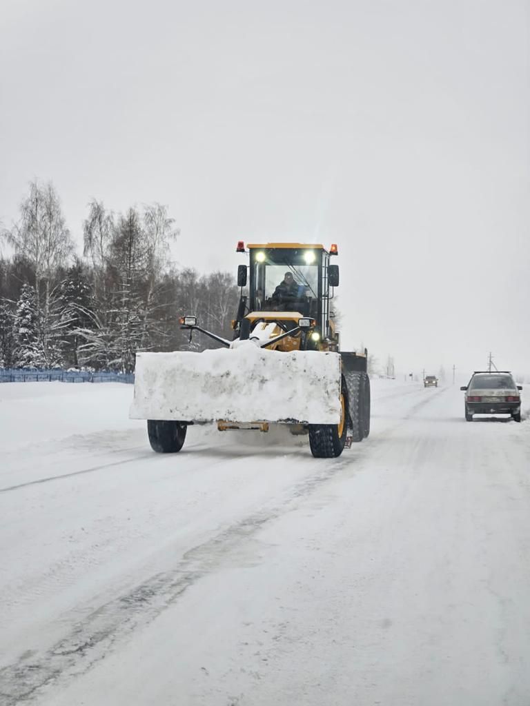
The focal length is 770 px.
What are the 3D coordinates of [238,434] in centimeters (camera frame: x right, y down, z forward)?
(-42, 127, 1211)

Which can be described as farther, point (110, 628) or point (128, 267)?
point (128, 267)

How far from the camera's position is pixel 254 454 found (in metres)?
9.83

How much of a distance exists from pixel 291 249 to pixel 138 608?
922cm

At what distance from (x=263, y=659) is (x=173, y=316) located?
44205 millimetres

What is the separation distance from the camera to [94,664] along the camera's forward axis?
285cm

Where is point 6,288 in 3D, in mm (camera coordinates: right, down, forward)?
(-17830, -4451, 53438)

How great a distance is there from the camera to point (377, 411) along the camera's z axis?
23.2 metres

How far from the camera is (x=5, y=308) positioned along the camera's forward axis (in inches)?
2040

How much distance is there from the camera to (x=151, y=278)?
143 feet

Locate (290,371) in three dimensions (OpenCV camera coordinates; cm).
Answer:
(30, 22, 926)

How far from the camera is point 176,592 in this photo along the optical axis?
3.74m

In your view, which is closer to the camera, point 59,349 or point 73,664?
point 73,664

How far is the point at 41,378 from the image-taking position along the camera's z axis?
37219 mm

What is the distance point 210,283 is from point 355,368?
62.5 metres

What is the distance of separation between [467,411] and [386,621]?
16.6m

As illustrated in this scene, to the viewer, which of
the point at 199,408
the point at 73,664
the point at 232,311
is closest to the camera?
the point at 73,664

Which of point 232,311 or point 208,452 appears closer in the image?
point 208,452

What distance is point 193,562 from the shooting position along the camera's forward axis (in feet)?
14.2

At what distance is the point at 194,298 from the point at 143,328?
74.5 feet

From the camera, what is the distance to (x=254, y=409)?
30.3ft

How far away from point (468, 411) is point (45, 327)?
95.1 feet

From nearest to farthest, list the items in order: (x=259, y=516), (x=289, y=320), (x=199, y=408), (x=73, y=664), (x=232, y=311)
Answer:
(x=73, y=664), (x=259, y=516), (x=199, y=408), (x=289, y=320), (x=232, y=311)
